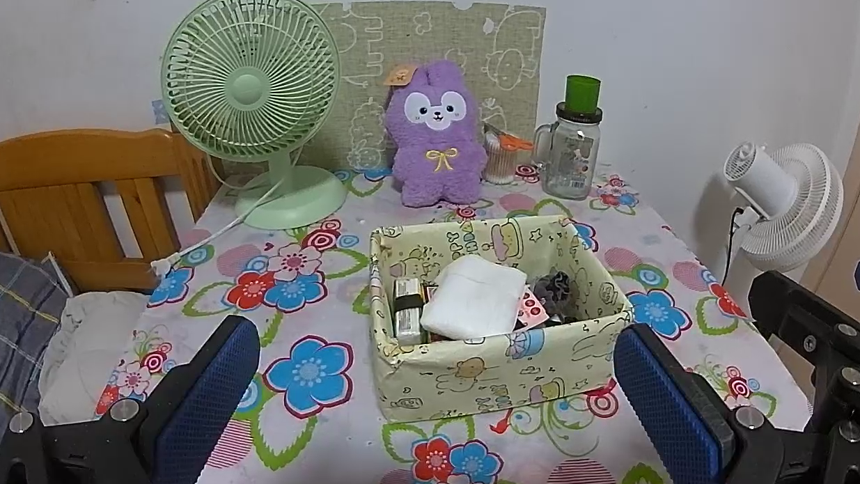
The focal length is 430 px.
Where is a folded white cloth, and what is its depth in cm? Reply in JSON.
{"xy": [475, 299], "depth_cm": 33.3}
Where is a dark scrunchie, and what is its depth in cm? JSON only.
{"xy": [551, 285], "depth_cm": 37.6}
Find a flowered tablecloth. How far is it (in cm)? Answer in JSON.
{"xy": [353, 477], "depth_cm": 27.0}
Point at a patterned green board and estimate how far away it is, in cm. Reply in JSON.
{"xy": [499, 52], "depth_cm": 67.2}
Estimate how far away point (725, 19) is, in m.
0.665
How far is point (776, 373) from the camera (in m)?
0.319
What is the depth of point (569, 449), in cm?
28.9
